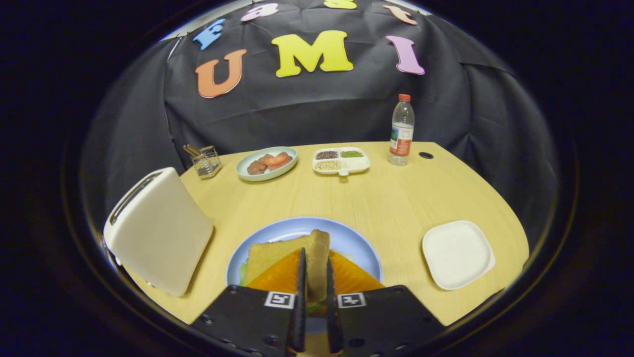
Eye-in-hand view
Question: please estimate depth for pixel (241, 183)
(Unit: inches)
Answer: 16.8 in

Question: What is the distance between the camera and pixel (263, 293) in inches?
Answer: 2.4 in

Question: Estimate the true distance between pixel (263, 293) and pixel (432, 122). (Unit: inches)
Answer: 37.5 in

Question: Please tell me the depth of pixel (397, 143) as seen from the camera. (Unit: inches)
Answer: 15.7 in

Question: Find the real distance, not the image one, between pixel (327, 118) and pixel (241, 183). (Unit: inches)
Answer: 19.4 in

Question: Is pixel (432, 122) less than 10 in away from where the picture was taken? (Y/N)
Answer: N

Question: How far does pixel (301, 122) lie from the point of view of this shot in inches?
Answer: 26.9 in

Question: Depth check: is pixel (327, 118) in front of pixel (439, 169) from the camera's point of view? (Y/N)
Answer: N

